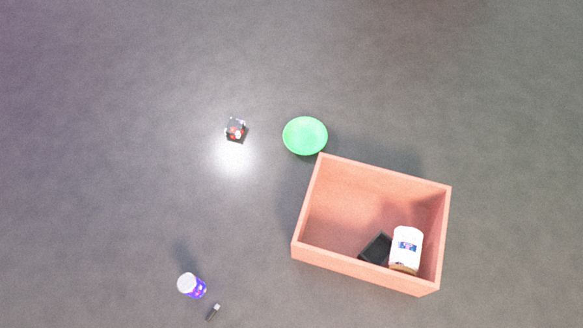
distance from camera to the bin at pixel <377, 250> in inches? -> ~45.0 inches
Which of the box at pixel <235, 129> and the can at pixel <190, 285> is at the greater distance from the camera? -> the box
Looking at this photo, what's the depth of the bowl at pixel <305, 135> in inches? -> ~52.6 inches
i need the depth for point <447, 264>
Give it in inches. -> ~44.3 inches
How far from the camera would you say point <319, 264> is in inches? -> ~43.6 inches
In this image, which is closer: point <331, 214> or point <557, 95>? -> point <331, 214>
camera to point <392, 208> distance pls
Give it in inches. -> ~47.5 inches
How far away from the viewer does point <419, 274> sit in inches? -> ~43.3 inches
